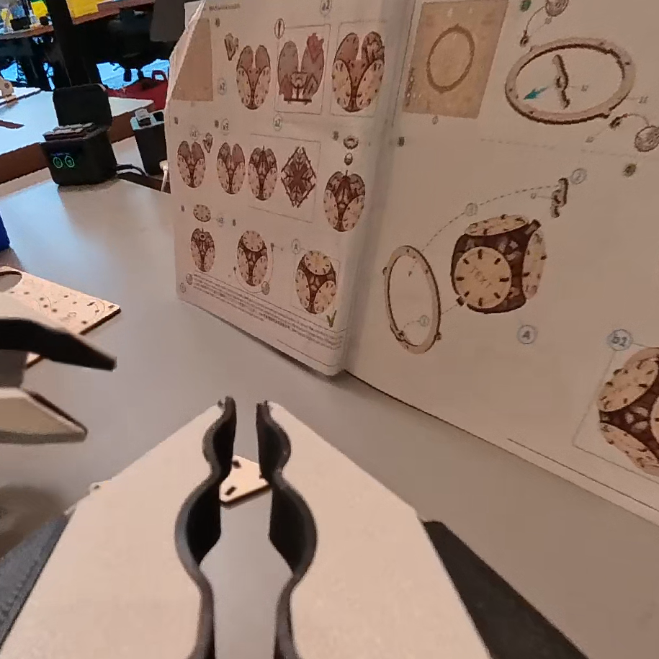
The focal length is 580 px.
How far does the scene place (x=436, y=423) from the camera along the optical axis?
282mm

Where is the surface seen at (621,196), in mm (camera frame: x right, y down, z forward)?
(98, -41, 231)

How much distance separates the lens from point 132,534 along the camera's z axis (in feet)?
0.270

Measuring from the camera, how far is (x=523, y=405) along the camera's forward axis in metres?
0.255

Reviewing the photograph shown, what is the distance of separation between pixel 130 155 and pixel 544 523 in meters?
0.735

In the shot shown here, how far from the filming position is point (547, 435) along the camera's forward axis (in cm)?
24.9

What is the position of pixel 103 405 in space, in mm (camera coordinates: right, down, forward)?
(-131, 44, 320)

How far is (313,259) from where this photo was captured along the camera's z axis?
12.37 inches

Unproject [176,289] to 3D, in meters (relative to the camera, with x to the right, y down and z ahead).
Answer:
(-0.114, -0.026, 0.430)

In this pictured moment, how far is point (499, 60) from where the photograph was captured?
0.833ft

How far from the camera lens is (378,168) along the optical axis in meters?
0.293

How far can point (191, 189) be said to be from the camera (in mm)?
391

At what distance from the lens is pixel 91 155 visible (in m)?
0.689
